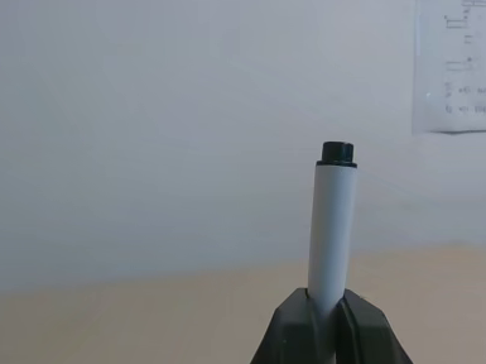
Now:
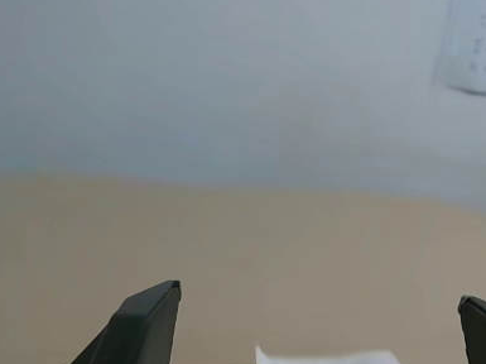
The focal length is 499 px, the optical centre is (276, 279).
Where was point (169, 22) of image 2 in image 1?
[154, 120]
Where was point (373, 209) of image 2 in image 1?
[374, 260]
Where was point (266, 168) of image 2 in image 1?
[266, 237]
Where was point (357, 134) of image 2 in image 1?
[348, 191]
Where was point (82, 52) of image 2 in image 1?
[77, 161]
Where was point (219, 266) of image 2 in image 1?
[226, 346]
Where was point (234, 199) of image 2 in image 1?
[237, 273]
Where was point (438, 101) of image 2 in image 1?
[421, 146]
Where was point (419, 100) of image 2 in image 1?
[402, 149]
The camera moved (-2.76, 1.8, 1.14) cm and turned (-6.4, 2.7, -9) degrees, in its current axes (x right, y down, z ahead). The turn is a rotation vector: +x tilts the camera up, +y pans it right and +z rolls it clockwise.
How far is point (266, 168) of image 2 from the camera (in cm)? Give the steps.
In image 1: (266, 237)
Lens distortion: small
Corrected for the turn = (266, 237) rotated by (6.4, -2.7, 9) degrees = (253, 177)
Shift in x = 253 - 266 = -13 px
Pixels from centre = 253 - 276 = -23 px
Depth = (focal length * move right - pixels from centre * move ahead) / shift = (499 * (-2.76) - (-23) * 1.14) / (-13) = (-1377.24 - (-26.22)) / (-13) = -1351.02 / (-13) = 103.9 cm
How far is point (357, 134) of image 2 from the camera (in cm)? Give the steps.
In image 1: (348, 191)
Lens distortion: small
Corrected for the turn = (348, 191) rotated by (6.4, -2.7, 9) degrees = (343, 144)
Shift in x = 343 - 357 = -14 px
Pixels from centre = 343 - 276 = 67 px
Depth = (focal length * move right - pixels from centre * move ahead) / shift = (499 * (-2.76) - 67 * 1.14) / (-14) = (-1377.24 - 76.38) / (-14) = -1453.62 / (-14) = 103.8 cm
